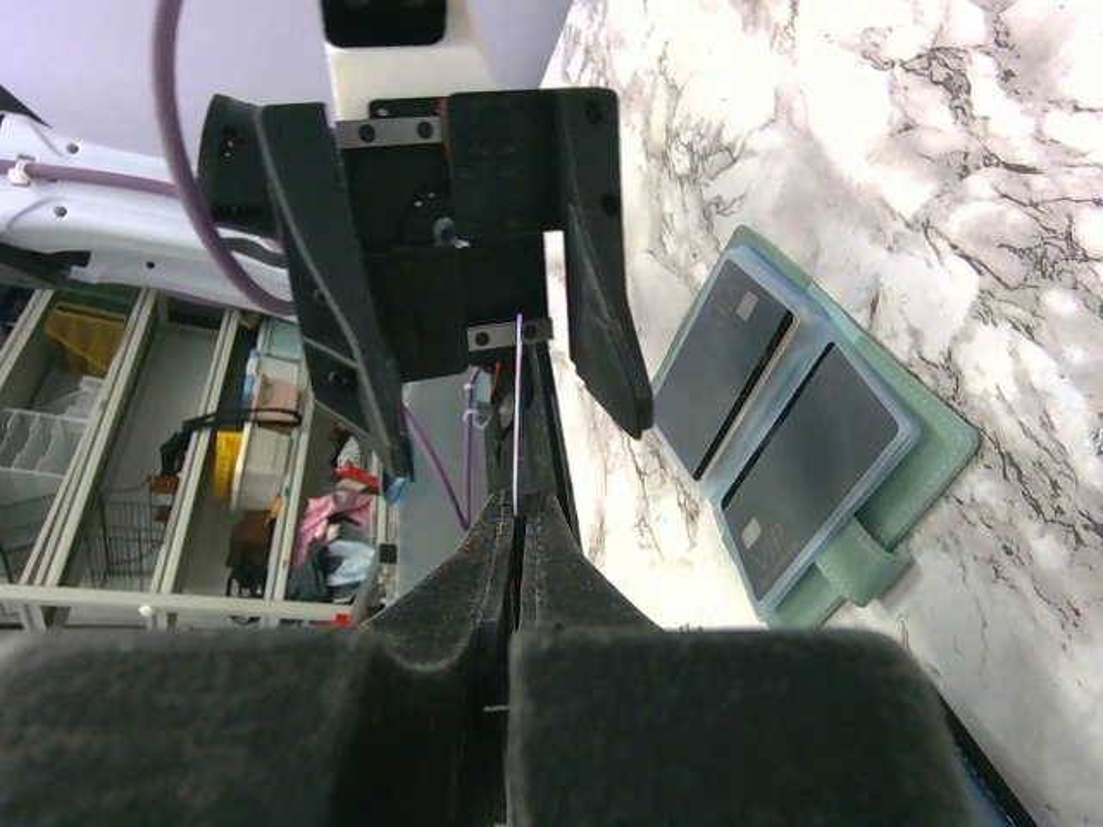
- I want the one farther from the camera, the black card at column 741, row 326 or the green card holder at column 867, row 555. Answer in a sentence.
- Between the black card at column 741, row 326 and the green card holder at column 867, row 555, the more distant from the lens is the black card.
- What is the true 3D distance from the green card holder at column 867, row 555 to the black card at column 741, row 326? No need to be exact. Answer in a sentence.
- From the green card holder at column 867, row 555 to the black card at column 741, row 326 it is 4 in.
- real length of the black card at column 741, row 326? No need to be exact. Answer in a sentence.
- The physical length of the black card at column 741, row 326 comes to roughly 3 in.
